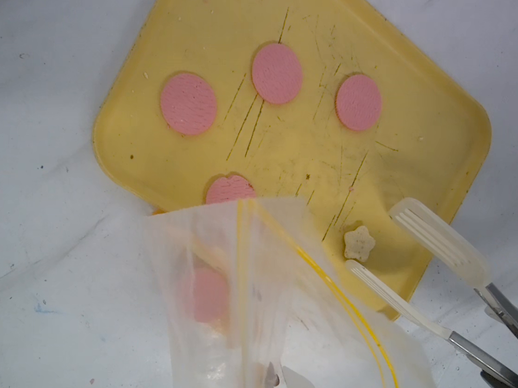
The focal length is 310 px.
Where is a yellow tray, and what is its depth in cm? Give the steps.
Position in the image: (408, 145)
Opposite edges: (137, 36), (462, 202)
Size in pixels = √((462 - 137)² + (202 - 36)²) = 365 px
True size ≈ 31.2 cm
Depth = focal length × true size / size in pixels = 310 × 31.2 / 365 = 26.5 cm
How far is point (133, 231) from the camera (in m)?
0.247
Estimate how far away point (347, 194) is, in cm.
27.9
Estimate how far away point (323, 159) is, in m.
0.270
